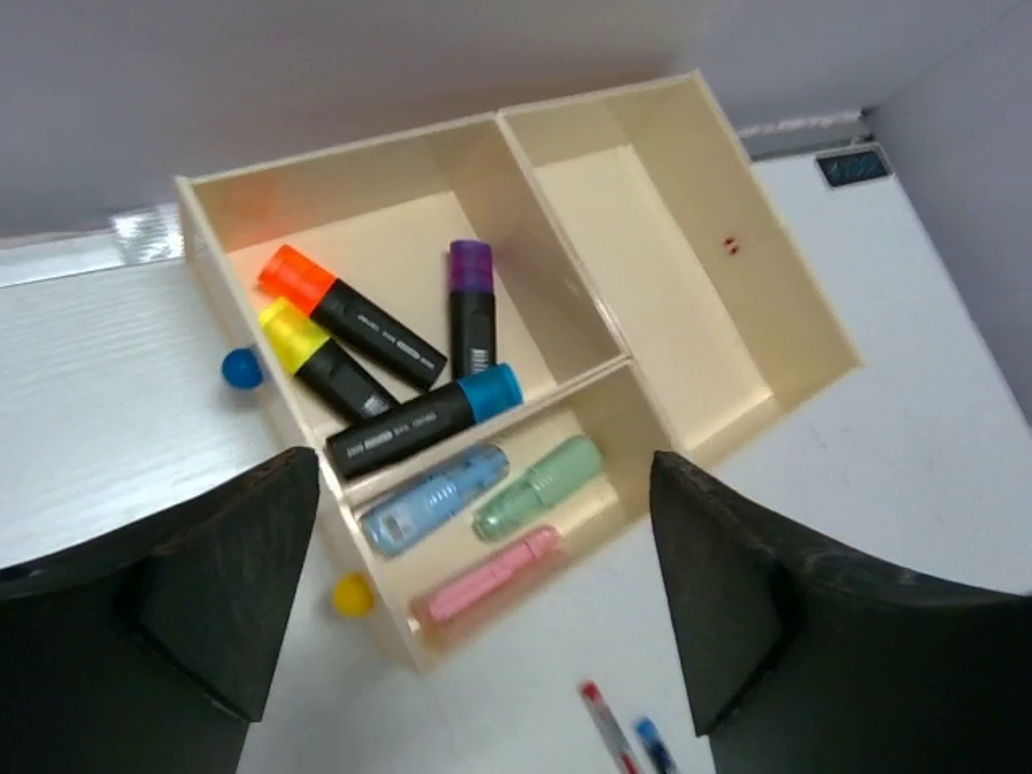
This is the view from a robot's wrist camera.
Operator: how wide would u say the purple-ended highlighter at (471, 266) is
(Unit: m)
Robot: A gripper closing on the purple-ended highlighter at (471, 266) needs an opening of about 0.025m.
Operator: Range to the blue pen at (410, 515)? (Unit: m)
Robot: In camera coordinates, the blue pen at (410, 515) has a depth of 0.315m.
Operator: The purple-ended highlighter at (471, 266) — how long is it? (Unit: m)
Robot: From one end to the other, the purple-ended highlighter at (471, 266) is roughly 0.078m.
